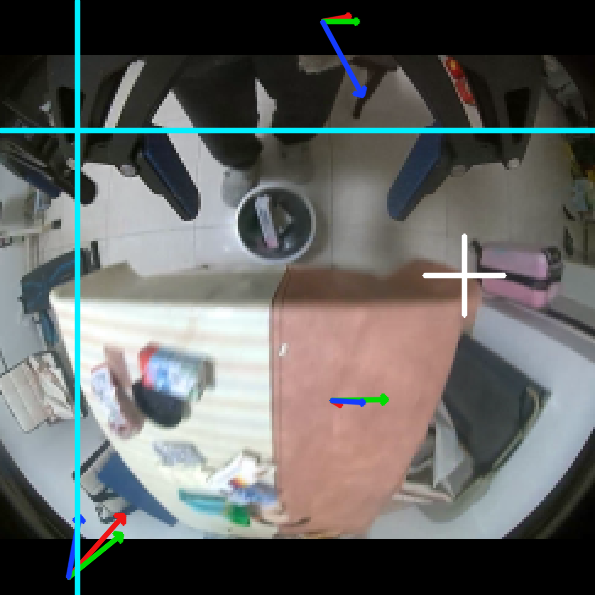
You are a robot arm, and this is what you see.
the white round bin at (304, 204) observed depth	65.0 cm.
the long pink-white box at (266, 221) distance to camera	70.3 cm.
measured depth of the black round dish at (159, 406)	26.4 cm.
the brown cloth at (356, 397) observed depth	26.4 cm.
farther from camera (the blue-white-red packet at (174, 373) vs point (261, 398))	Point (261, 398).
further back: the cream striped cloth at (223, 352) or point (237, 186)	Point (237, 186).
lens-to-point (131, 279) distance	38.0 cm.
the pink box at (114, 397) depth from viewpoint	24.7 cm.
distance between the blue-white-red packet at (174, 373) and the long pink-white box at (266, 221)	56.8 cm.
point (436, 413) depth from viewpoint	78.2 cm.
